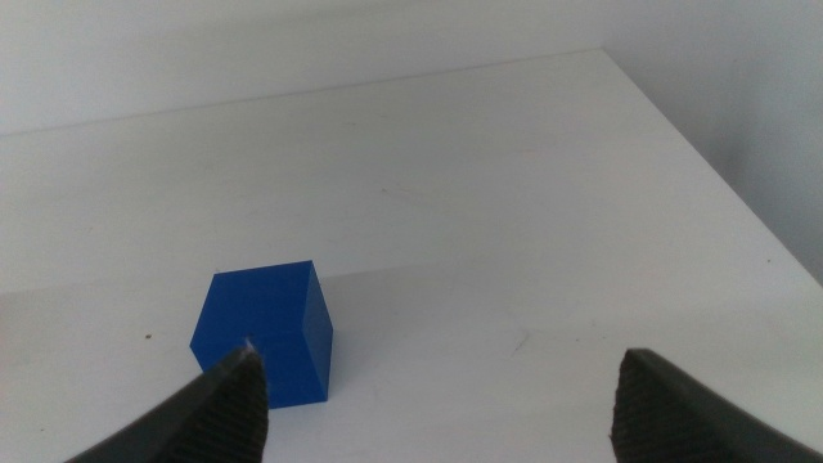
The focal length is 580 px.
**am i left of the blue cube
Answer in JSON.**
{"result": false}

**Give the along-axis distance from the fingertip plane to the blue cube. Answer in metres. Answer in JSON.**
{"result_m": 0.13}

